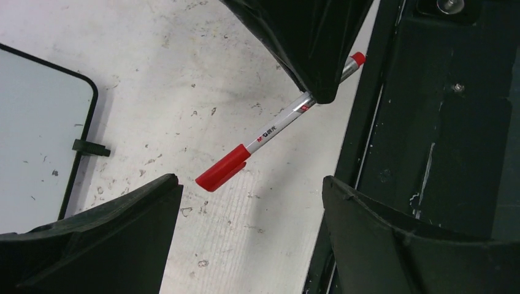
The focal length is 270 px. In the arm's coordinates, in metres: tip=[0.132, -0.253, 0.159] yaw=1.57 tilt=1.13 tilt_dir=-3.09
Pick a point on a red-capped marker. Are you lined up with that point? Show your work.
Red-capped marker: pixel (270, 127)
Where the gripper would land if lowered vertically: (268, 198)
Offset right in the picture ≈ 0.011 m
Offset up in the picture ≈ 0.037 m
Picture right, in the arm's axes = (cos(yaw), sin(yaw)) = (cos(1.57), sin(1.57)) = (0.001, 1.000)
Picture up, in the arm's axes = (-sin(yaw), cos(yaw)) = (-1.000, 0.001)
Move = offset right × picture right + offset up × picture up = 0.011 × (0.001, 1.000) + 0.037 × (-1.000, 0.001) = (-0.037, 0.011) m
New position = tip + move = (0.132, -0.253) + (-0.037, 0.011) = (0.095, -0.242) m
Distance to move = √((-0.037)² + 0.011²) = 0.039 m
Lined up (within 0.02 m)? 0.039 ≥ 0.02, so no
